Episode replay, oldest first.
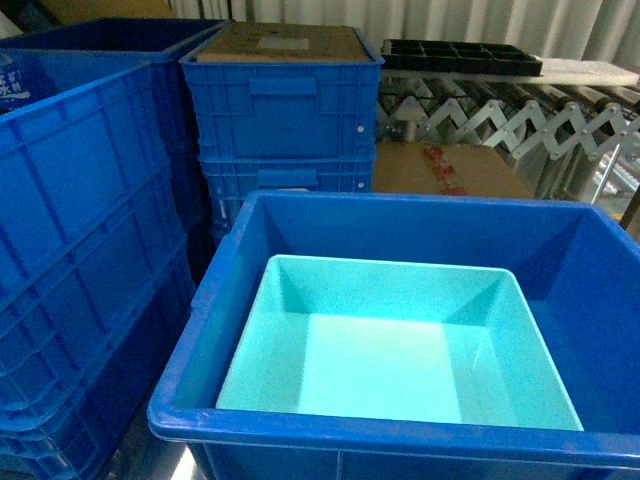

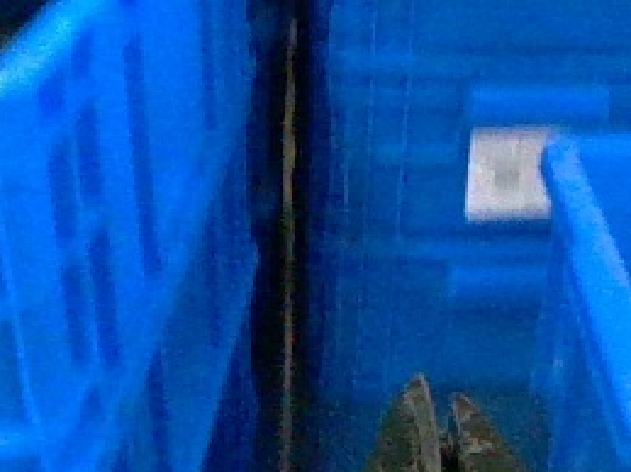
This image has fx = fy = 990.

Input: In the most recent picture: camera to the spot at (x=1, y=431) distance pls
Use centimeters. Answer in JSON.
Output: {"value_cm": 32.7}
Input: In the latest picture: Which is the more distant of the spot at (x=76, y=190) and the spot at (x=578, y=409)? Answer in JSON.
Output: {"value": "spot at (x=578, y=409)"}
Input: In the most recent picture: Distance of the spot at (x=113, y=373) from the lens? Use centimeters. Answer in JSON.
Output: {"value_cm": 38.9}
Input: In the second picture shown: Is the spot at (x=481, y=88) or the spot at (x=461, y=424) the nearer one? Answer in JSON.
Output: {"value": "spot at (x=461, y=424)"}
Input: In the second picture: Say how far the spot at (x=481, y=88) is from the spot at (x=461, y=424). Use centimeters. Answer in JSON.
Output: {"value_cm": 61.1}
